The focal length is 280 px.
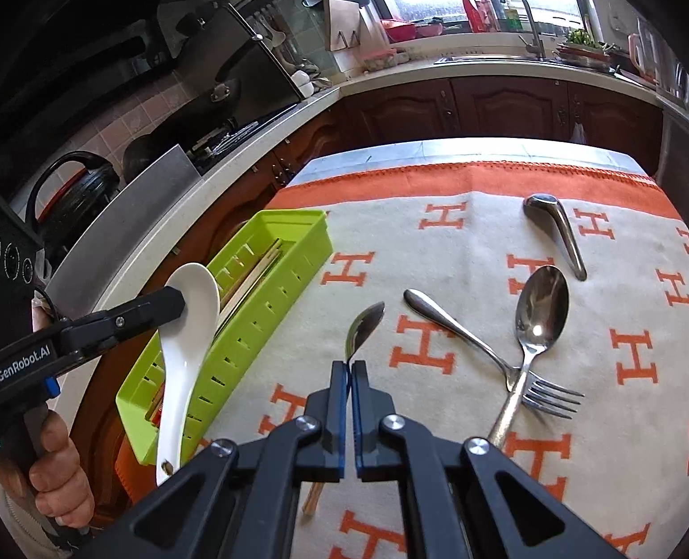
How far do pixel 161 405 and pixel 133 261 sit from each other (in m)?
0.210

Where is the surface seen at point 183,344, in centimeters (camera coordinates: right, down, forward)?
(-8.8, 3.4, 12.7)

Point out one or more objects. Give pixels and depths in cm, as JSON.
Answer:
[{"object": "large spoon", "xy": [540, 315], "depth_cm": 14.7}, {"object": "tray", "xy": [274, 302], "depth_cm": 24.1}, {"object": "fork", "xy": [444, 316], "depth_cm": 19.2}, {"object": "small metal spoon", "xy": [364, 326], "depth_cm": 12.5}, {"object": "bent metal handle", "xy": [568, 234], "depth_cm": 17.8}]

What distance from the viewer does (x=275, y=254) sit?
32.1 cm

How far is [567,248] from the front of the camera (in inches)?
6.96

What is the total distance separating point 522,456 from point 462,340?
0.092m

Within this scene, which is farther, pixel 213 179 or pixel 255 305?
pixel 213 179

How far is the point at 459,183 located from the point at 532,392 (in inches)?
10.07

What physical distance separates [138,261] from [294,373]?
0.967 feet

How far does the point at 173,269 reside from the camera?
38.0 centimetres

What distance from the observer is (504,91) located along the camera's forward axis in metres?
0.535

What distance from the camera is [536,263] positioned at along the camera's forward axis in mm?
191

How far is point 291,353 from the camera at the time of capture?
223 millimetres

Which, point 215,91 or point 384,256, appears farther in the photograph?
point 215,91

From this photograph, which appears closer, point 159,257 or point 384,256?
point 384,256

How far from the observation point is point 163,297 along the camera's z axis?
4.86 inches

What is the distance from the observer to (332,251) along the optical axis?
29.5 centimetres

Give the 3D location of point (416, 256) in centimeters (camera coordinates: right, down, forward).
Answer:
(6.6, -2.2, 24.6)
